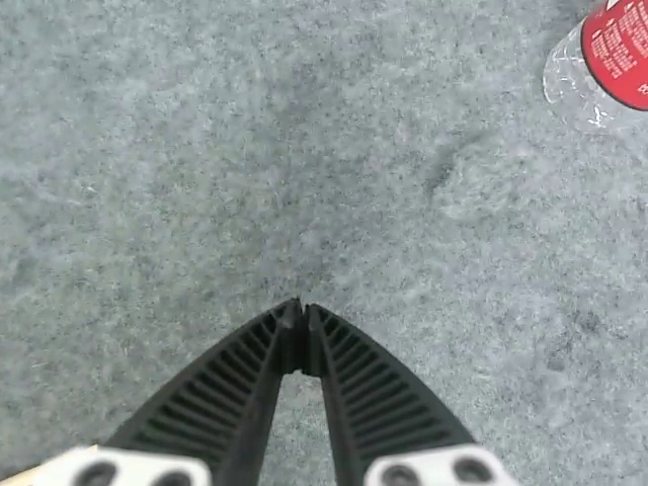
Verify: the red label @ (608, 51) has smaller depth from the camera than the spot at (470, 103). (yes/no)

Yes.

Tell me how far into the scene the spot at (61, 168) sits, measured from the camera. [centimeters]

20.0 centimeters.

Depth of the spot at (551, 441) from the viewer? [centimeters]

21.7 centimeters.

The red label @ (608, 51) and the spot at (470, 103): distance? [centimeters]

6.4 centimeters.

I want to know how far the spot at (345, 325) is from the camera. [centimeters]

12.0 centimeters.

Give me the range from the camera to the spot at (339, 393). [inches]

3.8 inches.

